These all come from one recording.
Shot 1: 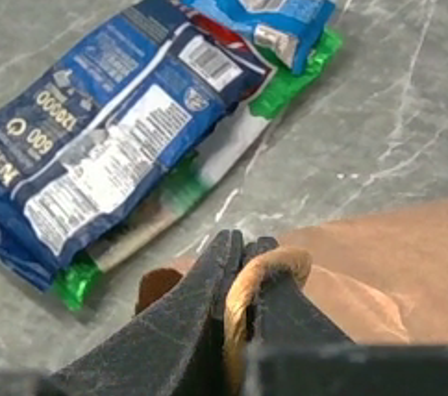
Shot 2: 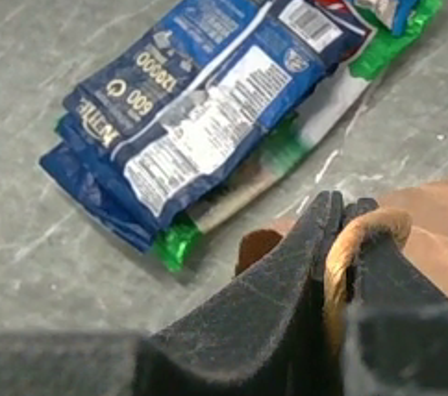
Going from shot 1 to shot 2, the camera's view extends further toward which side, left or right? Left.
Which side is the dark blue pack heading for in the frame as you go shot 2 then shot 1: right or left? Left.
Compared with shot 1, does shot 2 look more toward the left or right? Left.
